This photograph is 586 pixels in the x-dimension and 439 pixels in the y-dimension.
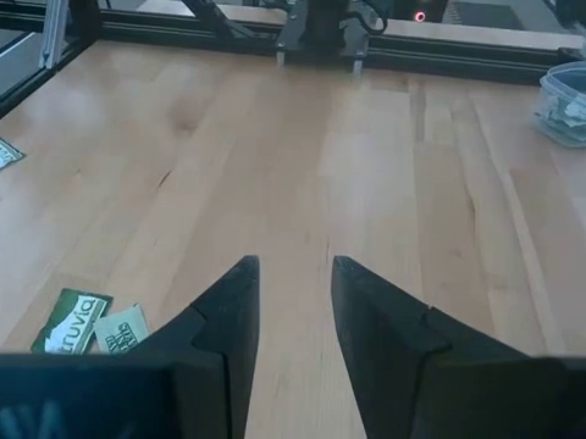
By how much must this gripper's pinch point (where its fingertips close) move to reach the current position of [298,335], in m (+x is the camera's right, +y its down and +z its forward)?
(0.004, 0.063, 0.168)

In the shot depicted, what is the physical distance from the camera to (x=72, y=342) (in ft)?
0.838

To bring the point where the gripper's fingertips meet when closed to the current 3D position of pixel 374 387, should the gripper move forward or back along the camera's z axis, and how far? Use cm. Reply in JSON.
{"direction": "back", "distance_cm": 2.9}

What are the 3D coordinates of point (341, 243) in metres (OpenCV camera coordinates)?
(0.039, 0.020, 0.339)

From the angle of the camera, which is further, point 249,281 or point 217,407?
point 249,281

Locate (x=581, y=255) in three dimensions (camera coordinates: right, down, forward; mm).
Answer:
(237, 30, 349)

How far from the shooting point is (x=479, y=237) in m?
0.355

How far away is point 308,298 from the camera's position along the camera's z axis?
29.9 cm

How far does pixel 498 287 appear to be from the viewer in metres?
0.320

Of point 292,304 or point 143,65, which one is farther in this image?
point 143,65

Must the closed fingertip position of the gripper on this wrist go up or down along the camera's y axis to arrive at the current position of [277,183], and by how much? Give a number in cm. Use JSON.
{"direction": "up", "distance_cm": 5.4}

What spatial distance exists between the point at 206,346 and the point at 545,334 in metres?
0.305

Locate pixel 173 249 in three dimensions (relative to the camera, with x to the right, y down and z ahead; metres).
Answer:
(-0.099, 0.025, 0.322)

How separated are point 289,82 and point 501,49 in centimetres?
30.6

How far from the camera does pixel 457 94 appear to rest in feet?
1.730

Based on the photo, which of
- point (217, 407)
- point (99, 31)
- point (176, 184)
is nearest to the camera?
point (217, 407)

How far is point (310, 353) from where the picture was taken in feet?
0.884

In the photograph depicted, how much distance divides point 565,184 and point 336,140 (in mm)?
228

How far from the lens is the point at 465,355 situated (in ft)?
0.207

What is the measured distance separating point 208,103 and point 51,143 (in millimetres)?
186

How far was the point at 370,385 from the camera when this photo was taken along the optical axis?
0.269 ft

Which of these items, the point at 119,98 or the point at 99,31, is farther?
the point at 99,31

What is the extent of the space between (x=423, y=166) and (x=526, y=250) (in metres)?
0.124

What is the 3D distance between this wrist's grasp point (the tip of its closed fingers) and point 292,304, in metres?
0.190

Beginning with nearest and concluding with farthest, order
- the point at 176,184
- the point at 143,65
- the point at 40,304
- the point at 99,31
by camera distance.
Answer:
the point at 40,304
the point at 176,184
the point at 143,65
the point at 99,31

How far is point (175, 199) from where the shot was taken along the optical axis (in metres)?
0.363

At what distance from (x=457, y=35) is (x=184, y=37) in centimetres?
42.9
